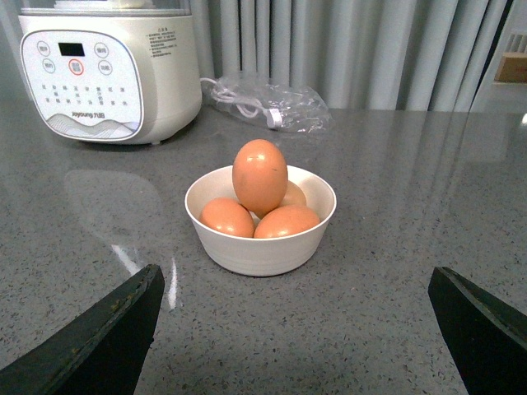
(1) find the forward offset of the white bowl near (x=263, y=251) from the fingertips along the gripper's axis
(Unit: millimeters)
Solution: 98 mm
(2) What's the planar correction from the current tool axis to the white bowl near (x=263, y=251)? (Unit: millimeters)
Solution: left 8 mm / down 70 mm
